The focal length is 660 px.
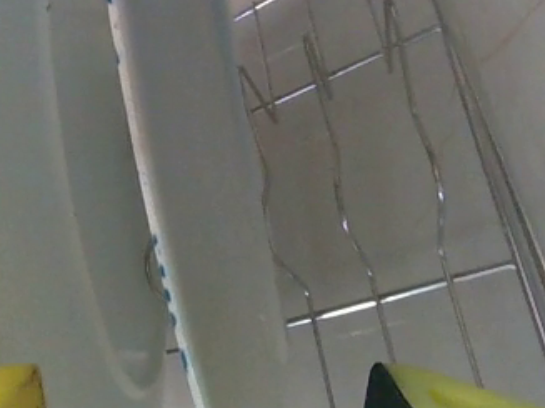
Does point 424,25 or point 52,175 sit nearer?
point 52,175

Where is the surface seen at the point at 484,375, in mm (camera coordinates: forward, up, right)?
(273, -67, 83)

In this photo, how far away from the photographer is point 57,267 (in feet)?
0.483

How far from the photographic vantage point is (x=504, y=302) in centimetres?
27.5

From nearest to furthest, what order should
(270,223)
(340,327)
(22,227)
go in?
(22,227), (340,327), (270,223)

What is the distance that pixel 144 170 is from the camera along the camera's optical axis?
0.087 m

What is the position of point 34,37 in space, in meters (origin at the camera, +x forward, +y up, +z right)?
(0.148, 0.040, -0.057)

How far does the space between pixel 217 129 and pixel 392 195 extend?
20.1 cm

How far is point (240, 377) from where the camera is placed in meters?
0.120

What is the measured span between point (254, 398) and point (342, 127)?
21.9 cm

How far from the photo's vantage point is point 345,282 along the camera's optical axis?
0.310 metres

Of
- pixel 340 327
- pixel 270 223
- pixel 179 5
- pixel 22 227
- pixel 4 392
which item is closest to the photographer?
pixel 4 392

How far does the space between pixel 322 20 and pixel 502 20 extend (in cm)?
9.3

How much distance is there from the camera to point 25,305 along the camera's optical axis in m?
0.134

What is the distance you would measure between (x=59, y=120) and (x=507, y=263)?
19.4 cm

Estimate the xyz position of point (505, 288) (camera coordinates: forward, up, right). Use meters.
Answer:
(0.276, -0.034, 0.093)

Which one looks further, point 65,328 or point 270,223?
point 270,223

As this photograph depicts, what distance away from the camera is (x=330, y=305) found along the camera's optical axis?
1.021ft

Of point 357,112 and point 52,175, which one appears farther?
point 357,112

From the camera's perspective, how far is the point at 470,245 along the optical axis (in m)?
0.286

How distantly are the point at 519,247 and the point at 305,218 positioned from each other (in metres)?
0.098

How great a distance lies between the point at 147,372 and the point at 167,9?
137 millimetres

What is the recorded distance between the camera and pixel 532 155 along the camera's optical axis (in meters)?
0.282
